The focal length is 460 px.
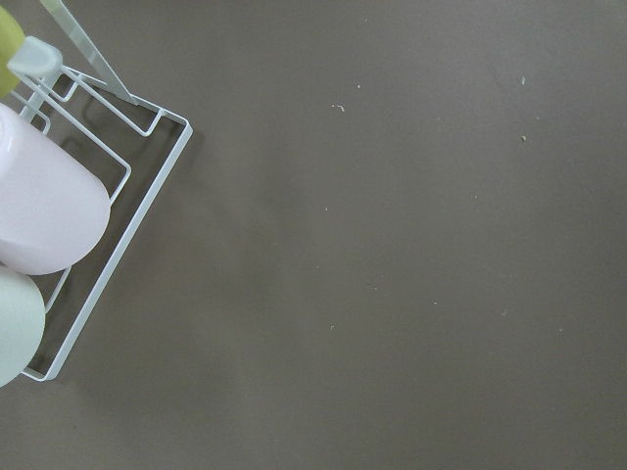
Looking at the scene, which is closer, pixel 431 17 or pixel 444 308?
pixel 444 308

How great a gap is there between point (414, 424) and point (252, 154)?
9.90 inches

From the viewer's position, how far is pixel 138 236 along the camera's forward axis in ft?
1.21

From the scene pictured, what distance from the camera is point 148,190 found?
37.8cm

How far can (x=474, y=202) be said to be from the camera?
15.02 inches

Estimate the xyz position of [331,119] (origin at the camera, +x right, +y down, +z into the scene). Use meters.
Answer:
(0.015, -0.102, 0.395)

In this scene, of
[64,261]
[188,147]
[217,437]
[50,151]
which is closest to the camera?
[50,151]

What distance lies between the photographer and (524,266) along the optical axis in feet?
1.22

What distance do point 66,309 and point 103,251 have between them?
2.08 inches

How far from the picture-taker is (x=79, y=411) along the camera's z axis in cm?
34.0

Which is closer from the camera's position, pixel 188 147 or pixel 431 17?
pixel 188 147

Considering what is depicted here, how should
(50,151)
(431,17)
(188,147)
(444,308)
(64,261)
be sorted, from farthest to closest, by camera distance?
(431,17) → (188,147) → (444,308) → (64,261) → (50,151)

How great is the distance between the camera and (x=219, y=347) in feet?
1.16

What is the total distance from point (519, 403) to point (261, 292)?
0.22 metres

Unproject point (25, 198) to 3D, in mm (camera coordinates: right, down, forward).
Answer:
(-146, -20, 230)

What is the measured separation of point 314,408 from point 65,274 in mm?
218

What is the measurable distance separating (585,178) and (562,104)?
70 mm

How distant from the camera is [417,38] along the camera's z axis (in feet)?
1.36

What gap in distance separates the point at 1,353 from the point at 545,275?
37.9 centimetres

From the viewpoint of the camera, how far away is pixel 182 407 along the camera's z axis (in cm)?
34.2

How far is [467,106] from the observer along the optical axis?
1.314 ft

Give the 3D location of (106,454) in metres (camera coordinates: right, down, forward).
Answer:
(-0.153, 0.160, 0.334)
